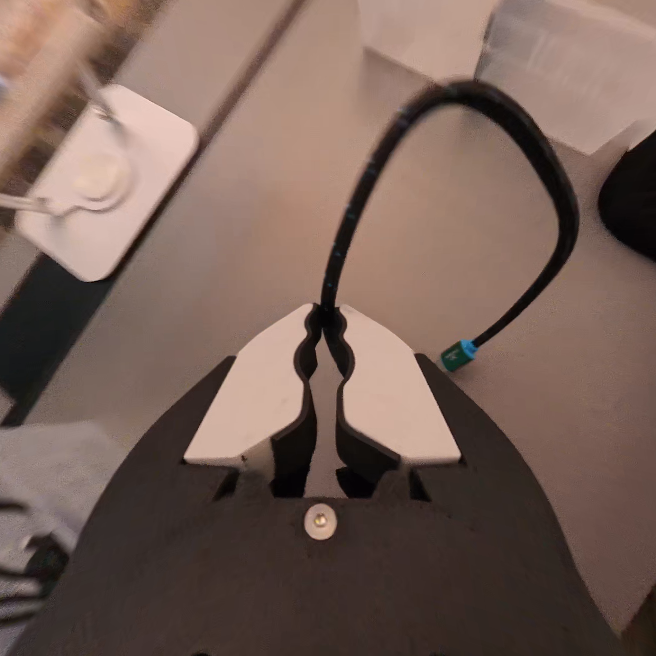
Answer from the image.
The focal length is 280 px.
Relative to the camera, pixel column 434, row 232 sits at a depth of 27.9 centimeters.
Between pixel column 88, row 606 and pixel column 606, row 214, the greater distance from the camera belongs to pixel column 606, row 214.
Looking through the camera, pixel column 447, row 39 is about 25.0 centimeters away.
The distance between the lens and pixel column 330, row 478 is 26.8 centimeters.
